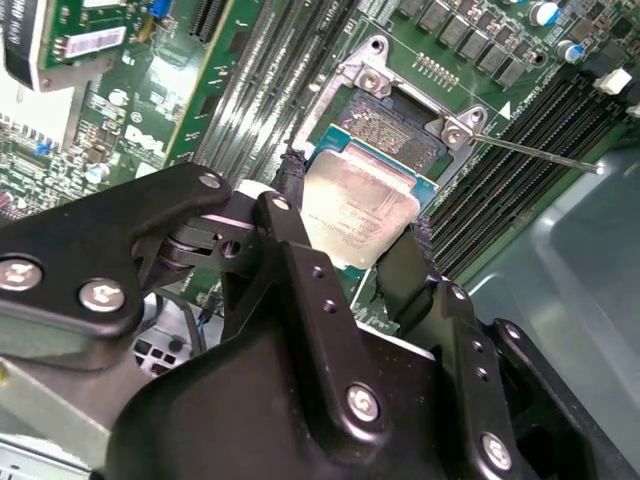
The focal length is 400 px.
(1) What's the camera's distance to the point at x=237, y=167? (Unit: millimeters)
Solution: 202 mm
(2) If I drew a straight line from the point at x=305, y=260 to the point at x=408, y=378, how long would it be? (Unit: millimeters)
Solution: 33 mm
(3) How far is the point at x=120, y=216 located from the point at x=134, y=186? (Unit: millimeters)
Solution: 13 mm
